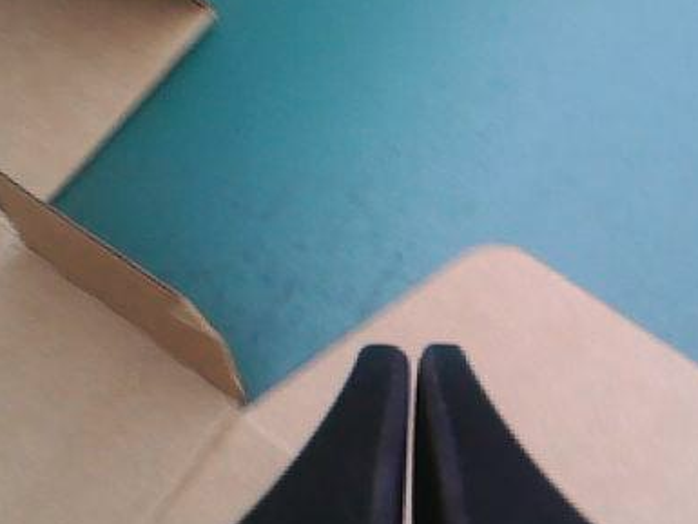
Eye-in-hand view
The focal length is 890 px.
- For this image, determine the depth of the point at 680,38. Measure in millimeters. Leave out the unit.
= 322
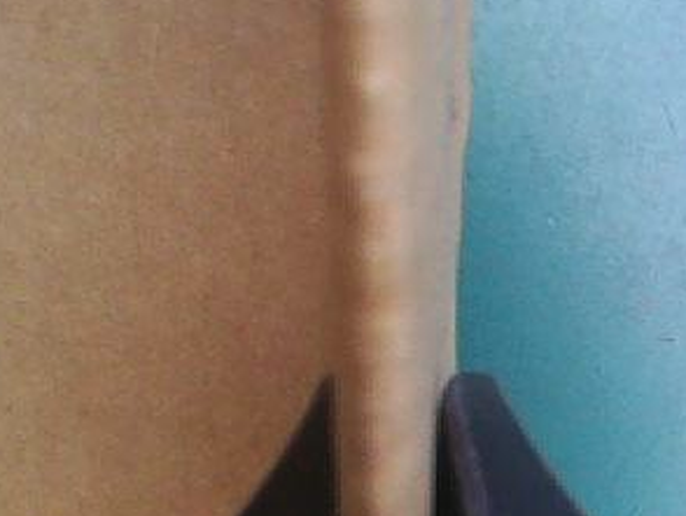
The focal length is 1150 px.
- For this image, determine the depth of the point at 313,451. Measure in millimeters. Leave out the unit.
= 102
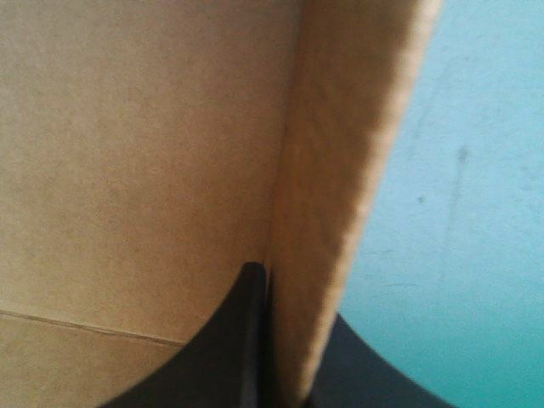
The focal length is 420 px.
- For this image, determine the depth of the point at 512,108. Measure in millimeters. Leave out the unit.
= 268
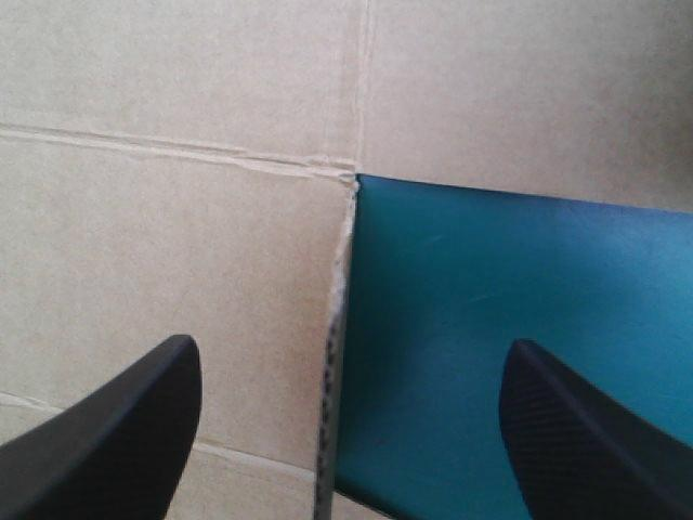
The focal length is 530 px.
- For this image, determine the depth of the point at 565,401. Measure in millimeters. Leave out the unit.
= 92
